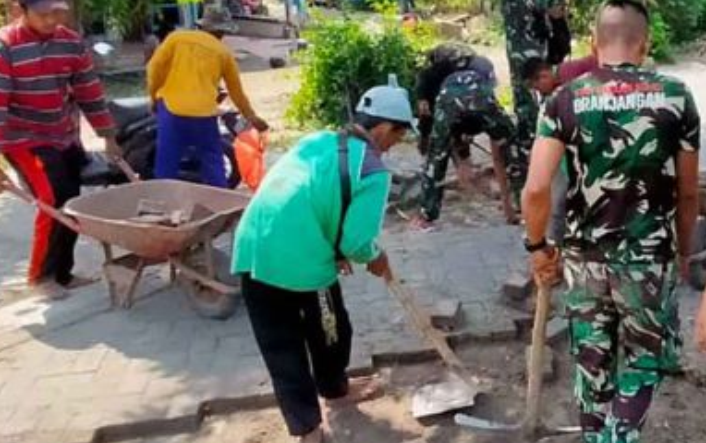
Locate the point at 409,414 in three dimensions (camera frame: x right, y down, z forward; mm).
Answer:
(232, 798, 3689)

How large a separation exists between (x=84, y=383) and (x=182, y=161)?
2.09m

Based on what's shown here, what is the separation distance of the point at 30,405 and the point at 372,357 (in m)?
1.53

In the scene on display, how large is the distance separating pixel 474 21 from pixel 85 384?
16.2 metres

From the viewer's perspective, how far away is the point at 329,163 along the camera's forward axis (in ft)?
10.0

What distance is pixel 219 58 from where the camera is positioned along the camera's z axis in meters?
5.58

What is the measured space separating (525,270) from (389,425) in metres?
1.67

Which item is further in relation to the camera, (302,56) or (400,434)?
(302,56)

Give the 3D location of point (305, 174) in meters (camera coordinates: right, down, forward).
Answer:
(-0.17, -0.17, 3.09)

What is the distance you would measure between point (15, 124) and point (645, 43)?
330cm

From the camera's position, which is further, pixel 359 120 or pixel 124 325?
pixel 124 325

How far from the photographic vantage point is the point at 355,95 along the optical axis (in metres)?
8.44

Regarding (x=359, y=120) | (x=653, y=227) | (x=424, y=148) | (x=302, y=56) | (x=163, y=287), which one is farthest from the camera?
(x=302, y=56)

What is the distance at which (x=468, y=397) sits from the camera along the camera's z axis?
364 cm

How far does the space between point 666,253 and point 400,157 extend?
5100 millimetres

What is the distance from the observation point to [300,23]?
17.2m

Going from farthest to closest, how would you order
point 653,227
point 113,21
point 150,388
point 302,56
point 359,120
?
point 113,21
point 302,56
point 150,388
point 359,120
point 653,227

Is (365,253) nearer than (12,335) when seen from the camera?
Yes

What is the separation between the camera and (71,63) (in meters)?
4.66

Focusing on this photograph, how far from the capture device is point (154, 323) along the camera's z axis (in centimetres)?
462

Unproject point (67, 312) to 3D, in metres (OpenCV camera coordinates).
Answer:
(-1.57, 0.50, 4.79)

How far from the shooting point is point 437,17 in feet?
63.7

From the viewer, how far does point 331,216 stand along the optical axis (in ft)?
10.2
